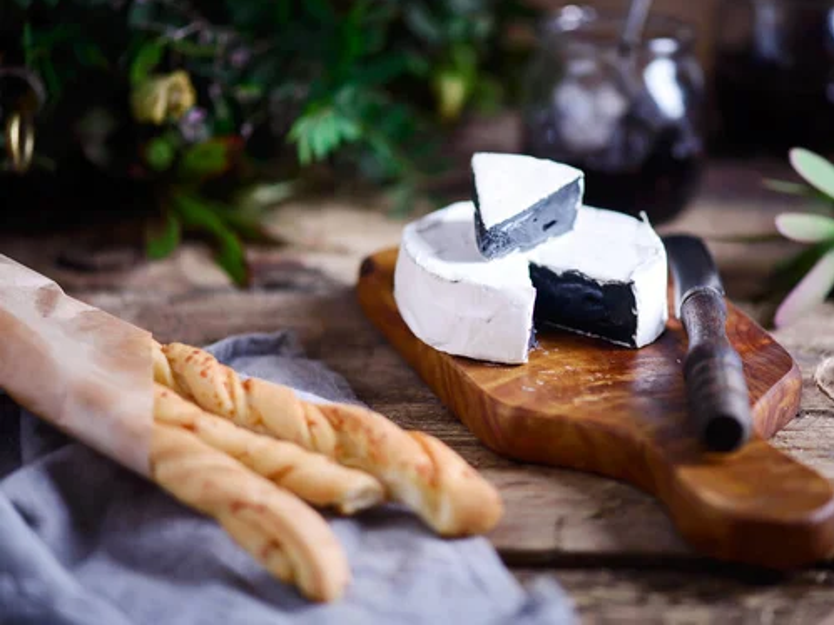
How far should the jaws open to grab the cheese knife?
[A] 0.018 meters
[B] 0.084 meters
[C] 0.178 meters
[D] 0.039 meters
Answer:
[A] 0.018 meters
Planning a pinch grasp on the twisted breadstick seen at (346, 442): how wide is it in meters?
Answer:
0.022 meters
